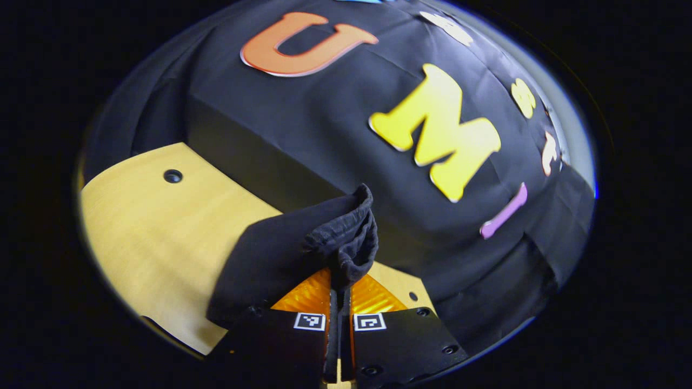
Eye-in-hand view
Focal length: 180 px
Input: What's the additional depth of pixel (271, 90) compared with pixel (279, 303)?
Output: Approximately 20.9 centimeters.
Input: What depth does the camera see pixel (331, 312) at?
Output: The depth is 7.7 centimeters.
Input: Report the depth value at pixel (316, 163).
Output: Roughly 36.9 centimeters from the viewpoint.
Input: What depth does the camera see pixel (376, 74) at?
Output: 27.7 centimeters.
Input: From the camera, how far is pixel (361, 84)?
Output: Roughly 29.0 centimeters from the viewpoint.
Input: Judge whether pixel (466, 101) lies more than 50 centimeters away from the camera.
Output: no
